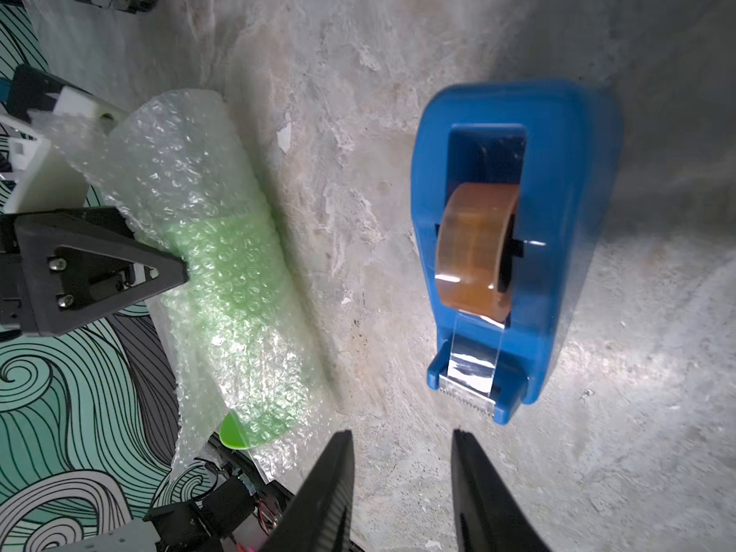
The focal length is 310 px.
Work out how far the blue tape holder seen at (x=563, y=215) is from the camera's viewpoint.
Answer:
Approximately 7.7 cm
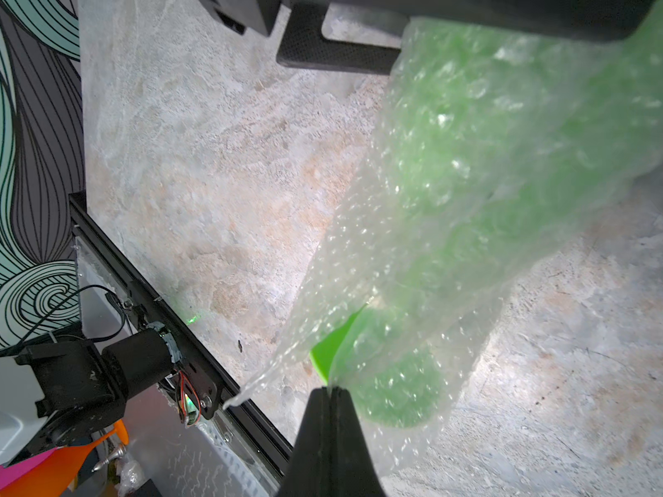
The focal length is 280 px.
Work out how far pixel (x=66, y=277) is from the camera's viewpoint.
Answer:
Approximately 53.6 cm
